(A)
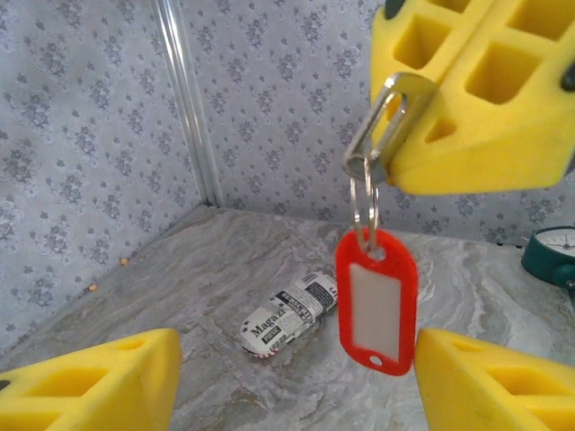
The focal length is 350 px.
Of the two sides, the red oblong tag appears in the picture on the right.
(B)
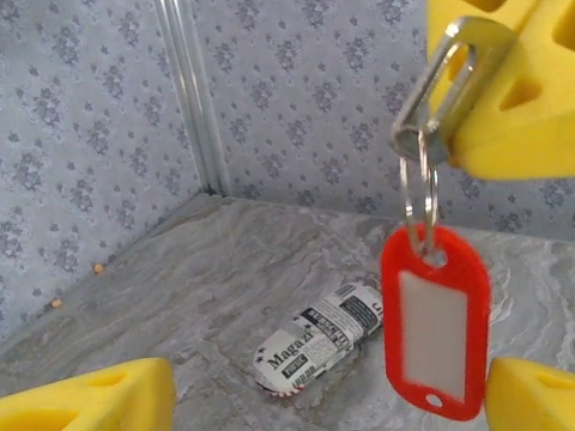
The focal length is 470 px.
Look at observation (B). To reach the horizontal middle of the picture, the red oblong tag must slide left.
